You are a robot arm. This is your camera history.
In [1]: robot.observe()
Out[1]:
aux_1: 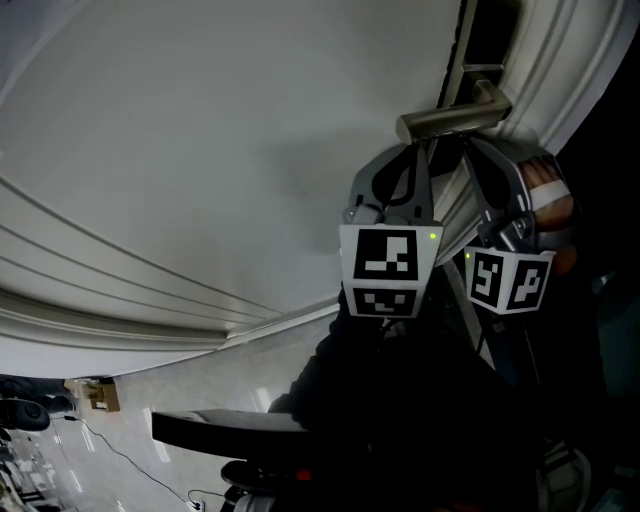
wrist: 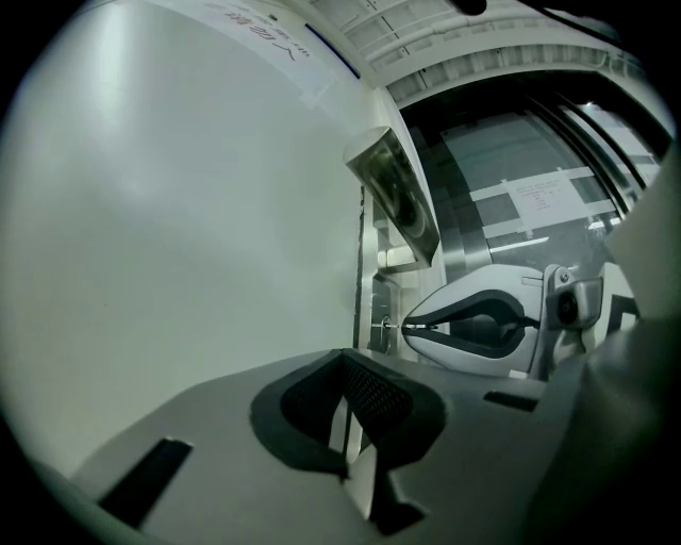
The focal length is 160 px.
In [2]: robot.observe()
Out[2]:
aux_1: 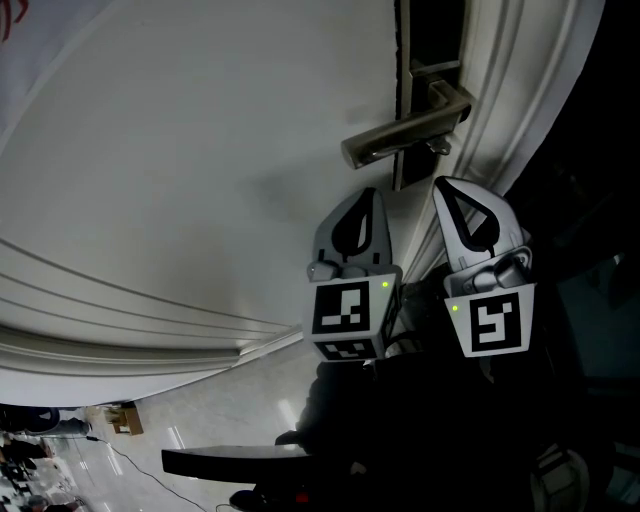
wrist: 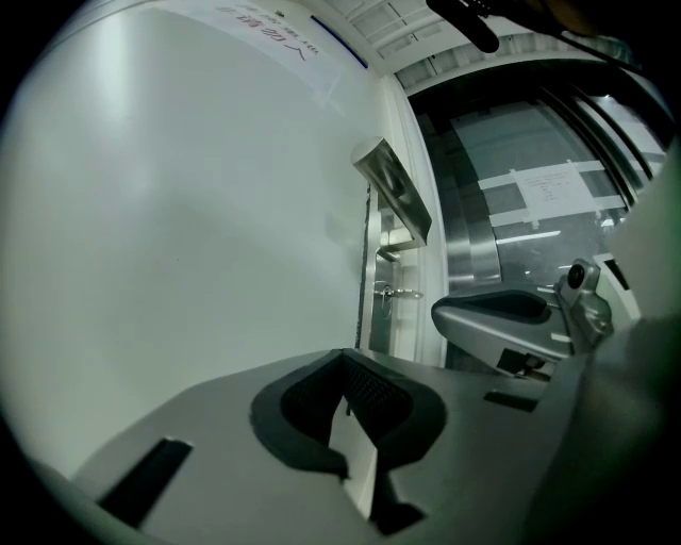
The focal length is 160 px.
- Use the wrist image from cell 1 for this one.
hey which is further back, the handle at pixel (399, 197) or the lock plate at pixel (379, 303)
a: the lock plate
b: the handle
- a
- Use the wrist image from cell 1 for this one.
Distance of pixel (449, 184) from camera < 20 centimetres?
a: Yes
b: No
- b
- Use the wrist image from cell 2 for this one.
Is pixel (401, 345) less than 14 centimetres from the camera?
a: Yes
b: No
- b
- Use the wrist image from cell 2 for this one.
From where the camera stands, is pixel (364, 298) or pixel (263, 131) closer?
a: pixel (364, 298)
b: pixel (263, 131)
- b
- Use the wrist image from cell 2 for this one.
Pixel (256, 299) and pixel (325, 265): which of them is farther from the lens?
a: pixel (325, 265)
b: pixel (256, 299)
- a
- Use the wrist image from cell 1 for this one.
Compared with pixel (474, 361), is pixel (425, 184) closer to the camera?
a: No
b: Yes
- a
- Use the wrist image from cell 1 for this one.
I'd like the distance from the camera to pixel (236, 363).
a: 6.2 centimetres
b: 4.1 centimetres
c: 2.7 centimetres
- a
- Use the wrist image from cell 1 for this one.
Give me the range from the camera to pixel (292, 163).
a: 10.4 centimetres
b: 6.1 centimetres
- a
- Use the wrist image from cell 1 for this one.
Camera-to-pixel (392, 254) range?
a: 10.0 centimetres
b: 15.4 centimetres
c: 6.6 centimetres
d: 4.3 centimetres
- b
